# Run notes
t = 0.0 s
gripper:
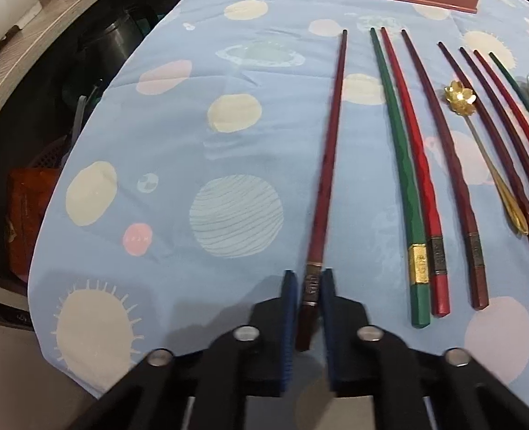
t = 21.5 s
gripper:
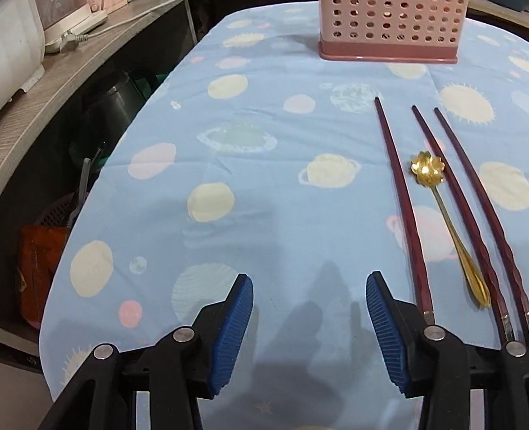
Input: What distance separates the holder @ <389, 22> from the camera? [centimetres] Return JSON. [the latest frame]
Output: {"value_cm": 24.6}
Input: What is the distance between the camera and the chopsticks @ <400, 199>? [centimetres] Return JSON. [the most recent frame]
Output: {"value_cm": 17.9}
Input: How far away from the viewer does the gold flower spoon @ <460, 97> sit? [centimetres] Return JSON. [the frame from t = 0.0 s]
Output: {"value_cm": 15.3}
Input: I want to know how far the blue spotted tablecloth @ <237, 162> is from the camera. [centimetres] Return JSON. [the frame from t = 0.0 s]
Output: {"value_cm": 15.9}
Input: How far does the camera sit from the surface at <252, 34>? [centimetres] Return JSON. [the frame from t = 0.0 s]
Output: {"value_cm": 21.6}
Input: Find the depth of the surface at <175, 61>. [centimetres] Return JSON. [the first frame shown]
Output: {"value_cm": 21.2}
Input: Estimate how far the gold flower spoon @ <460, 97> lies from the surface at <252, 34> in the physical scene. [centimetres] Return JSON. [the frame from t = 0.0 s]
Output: {"value_cm": 17.9}
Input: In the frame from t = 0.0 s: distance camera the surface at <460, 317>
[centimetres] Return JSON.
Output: {"value_cm": 10.8}
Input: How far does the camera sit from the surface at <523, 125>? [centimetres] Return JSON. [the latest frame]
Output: {"value_cm": 19.5}
